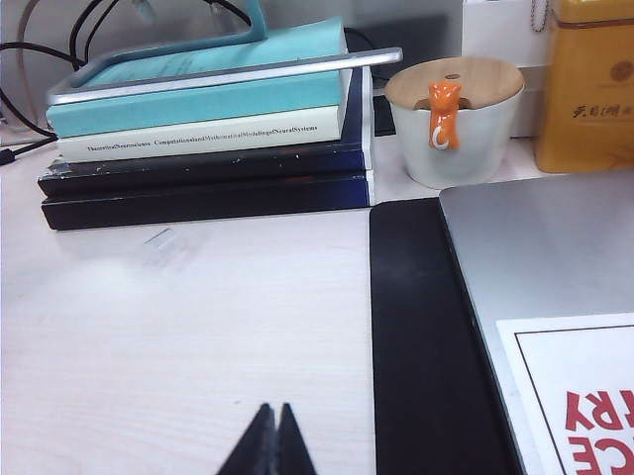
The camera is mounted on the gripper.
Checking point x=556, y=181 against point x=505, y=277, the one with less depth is point x=505, y=277.
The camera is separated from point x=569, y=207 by 29.5 cm.
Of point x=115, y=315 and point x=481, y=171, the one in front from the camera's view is point x=115, y=315.
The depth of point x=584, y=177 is 31.8 cm.
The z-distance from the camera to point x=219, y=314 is 29.8 cm.
